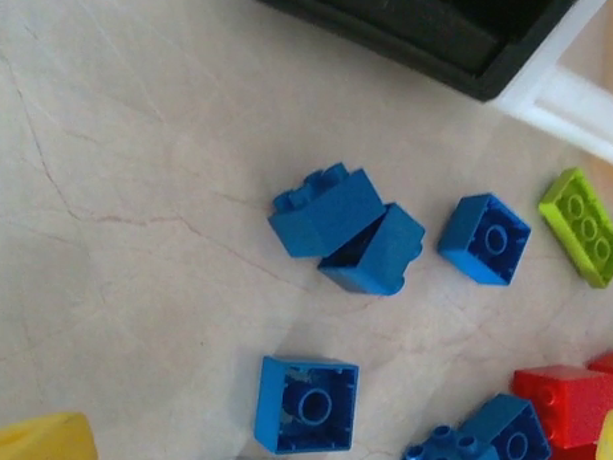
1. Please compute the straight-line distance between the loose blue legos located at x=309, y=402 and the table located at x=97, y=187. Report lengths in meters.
0.108 meters.
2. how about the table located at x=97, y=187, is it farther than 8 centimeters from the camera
Yes.
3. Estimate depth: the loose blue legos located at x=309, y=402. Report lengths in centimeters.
19.4 centimeters.
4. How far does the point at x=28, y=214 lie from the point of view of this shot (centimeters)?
17.2 centimeters.
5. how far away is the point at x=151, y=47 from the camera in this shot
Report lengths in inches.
7.6 inches.
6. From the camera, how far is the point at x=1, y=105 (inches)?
6.7 inches.
